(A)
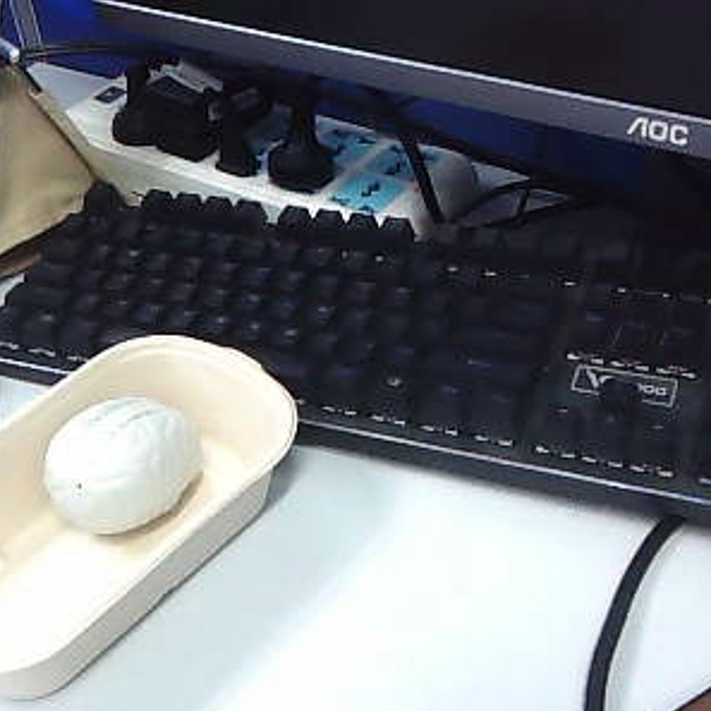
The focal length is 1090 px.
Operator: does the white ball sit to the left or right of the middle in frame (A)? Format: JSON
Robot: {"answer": "left"}
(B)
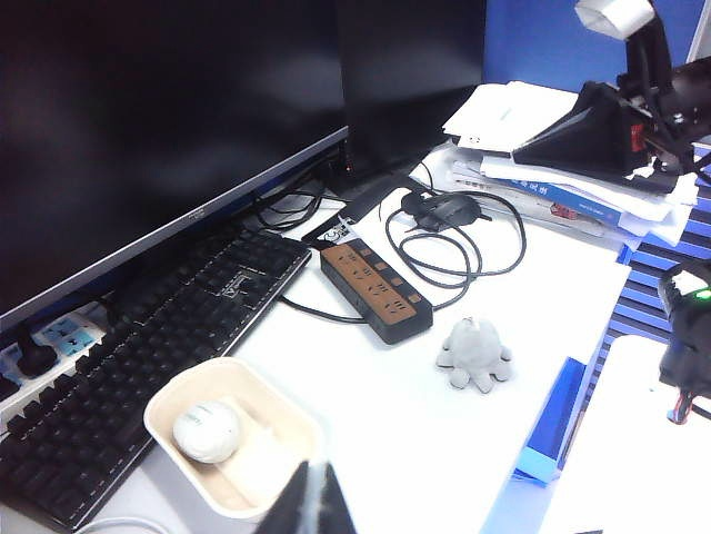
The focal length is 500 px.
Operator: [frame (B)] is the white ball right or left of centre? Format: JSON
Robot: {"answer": "left"}
